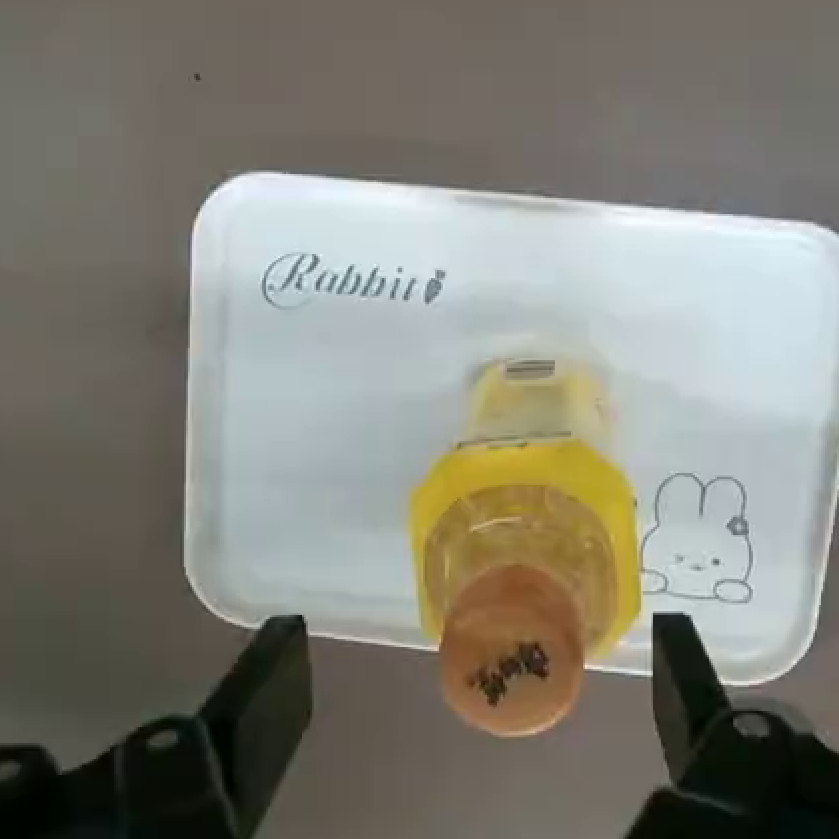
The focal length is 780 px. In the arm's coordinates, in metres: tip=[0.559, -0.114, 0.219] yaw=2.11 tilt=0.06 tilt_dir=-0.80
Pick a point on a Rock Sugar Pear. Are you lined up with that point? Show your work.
Rock Sugar Pear: at (524, 550)
Spot straight below the gripper: (485, 633)
Gap right in the image ≈ 0.007 m
Gap up in the image ≈ 0.011 m
Image right, in the arm's axes = (cos(yaw), sin(yaw)) = (cos(2.11), sin(2.11)) = (-0.513, 0.858)
Image up, in the arm's axes = (-sin(yaw), cos(yaw)) = (-0.858, -0.513)
Move = gap right × image right + gap up × image up = 0.007 × (-0.513, 0.858) + 0.011 × (-0.858, -0.513) = (-0.013, 0.000) m
New position = tip + move = (0.559, -0.114) + (-0.013, 0.000) = (0.546, -0.114) m
Distance to move = √((-0.013)² + 0.000²) = 0.013 m
Lined up (within 0.02 m)? 0.013 < 0.02, so yes
